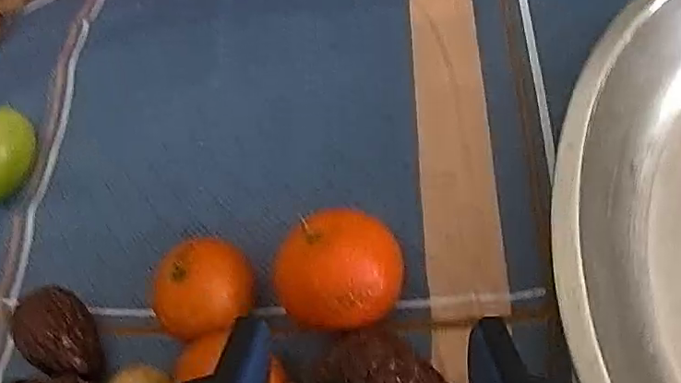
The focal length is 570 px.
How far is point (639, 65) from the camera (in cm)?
16.0
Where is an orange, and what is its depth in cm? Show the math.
Position in the image: (338, 270)
Edges: (273, 269), (403, 269)
Span in the image = 403 - 273 = 130 px
Real span: about 3.7 cm
Distance from the camera = focal length * real span / span in the image = 570 * 3.7 / 130 = 16.2 cm
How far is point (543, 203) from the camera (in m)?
0.173
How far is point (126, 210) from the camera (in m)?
0.222
